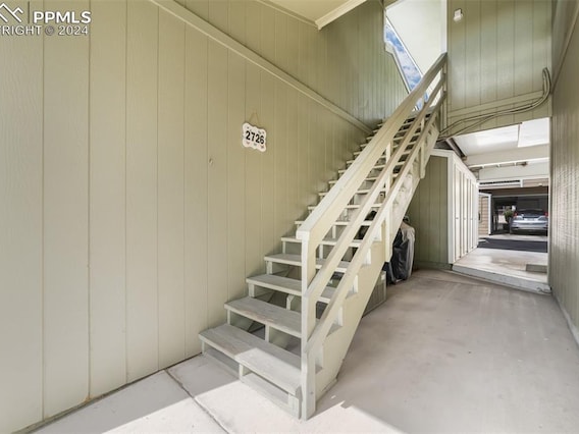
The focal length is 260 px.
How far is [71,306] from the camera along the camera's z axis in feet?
4.69

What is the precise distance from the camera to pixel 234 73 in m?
2.26

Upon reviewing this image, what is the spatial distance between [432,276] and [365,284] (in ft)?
10.1

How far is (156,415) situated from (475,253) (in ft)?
23.1

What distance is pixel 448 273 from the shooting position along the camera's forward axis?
4540mm

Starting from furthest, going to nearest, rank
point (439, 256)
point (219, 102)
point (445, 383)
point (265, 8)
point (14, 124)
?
point (439, 256) → point (265, 8) → point (219, 102) → point (445, 383) → point (14, 124)

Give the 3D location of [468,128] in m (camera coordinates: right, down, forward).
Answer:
(2.82, -1.39, 4.12)

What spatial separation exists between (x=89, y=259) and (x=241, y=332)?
112 centimetres

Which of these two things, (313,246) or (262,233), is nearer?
(313,246)

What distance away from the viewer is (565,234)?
101 inches

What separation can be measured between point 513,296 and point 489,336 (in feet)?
4.94

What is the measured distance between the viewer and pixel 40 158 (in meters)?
1.33

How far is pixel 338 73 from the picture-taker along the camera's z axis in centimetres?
360

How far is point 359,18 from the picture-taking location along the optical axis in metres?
4.05

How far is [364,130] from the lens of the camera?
4215 millimetres

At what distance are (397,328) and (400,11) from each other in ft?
20.1

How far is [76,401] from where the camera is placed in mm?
1448

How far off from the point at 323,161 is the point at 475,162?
465 cm

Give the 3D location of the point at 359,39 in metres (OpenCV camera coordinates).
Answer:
(1.08, -2.75, 4.03)

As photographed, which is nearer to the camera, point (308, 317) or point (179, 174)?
point (308, 317)

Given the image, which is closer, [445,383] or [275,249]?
[445,383]

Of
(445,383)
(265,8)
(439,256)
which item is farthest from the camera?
(439,256)

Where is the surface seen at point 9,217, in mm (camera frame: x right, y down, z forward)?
(-1345, 2, 1254)
